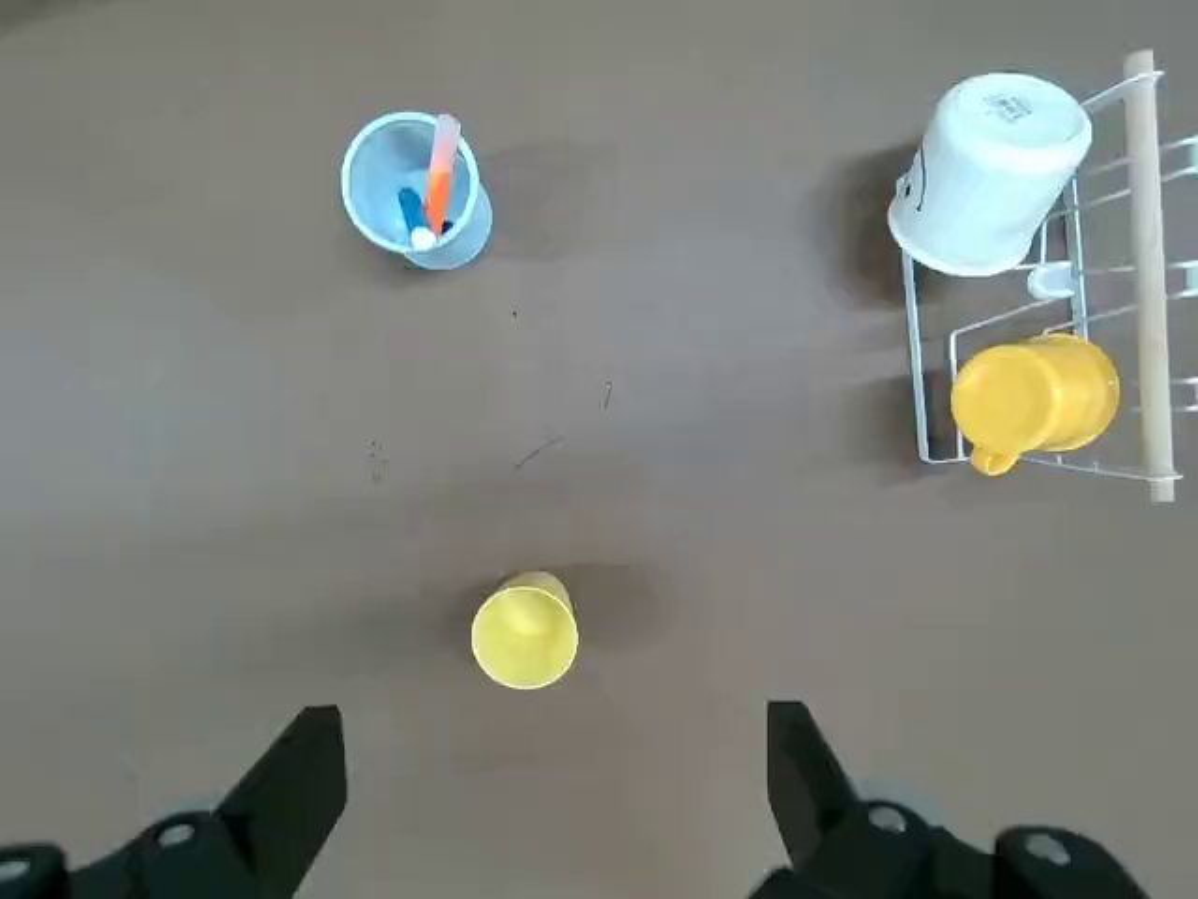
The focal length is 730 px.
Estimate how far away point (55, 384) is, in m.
0.58
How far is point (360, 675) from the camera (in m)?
0.61
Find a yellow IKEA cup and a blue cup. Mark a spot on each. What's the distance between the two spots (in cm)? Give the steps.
Yellow IKEA cup: pixel (1034, 394), depth ≈ 41.9 cm
Blue cup: pixel (388, 154), depth ≈ 49.6 cm
Offset across the image ≈ 43.3 cm
Depth offset = 49.6 - 41.9 = 7.7 cm
Distance = sqrt(offset across the image^2 + depth offset^2) = sqrt(43.3^2 + 7.7^2) = 44.0 cm
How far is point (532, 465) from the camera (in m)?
0.59
